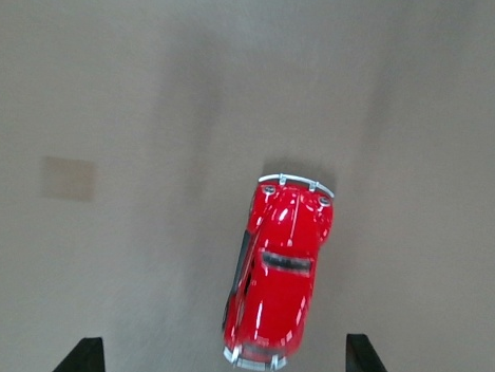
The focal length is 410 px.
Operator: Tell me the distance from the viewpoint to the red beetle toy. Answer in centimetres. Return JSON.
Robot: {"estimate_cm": 20.7}
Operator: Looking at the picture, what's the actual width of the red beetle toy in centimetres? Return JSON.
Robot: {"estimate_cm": 4.3}
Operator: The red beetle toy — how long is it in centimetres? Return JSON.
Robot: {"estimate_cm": 12.1}
